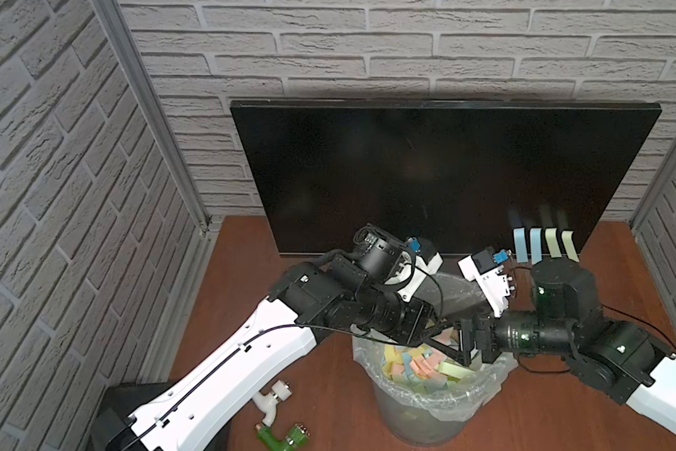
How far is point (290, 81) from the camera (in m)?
0.960
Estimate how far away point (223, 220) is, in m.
1.233
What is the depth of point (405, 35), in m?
0.887
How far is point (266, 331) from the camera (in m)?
0.467
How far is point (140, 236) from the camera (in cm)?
97.3
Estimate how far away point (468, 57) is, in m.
0.926
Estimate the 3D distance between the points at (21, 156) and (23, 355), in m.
0.289
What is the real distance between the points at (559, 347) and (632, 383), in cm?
9.8
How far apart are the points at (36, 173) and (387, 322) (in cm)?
57.4
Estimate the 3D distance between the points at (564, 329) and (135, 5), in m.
0.938
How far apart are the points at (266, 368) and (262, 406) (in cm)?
48.5
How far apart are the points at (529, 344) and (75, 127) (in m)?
0.807
